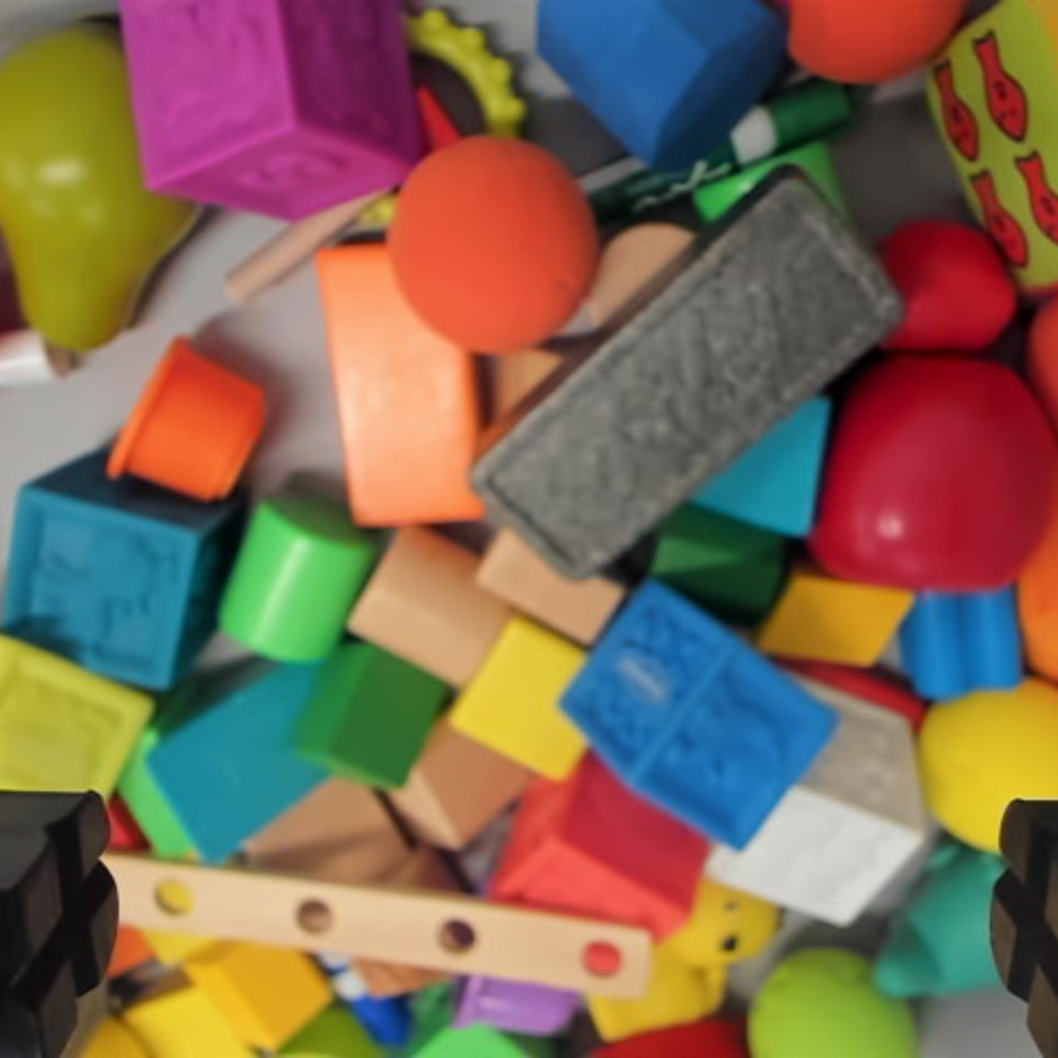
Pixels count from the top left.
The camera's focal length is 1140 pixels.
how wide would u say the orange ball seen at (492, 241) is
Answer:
5.6 centimetres
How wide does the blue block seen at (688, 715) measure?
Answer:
5.1 centimetres
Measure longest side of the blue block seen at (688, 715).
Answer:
7.2 centimetres
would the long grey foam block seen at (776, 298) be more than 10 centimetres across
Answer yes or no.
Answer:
no
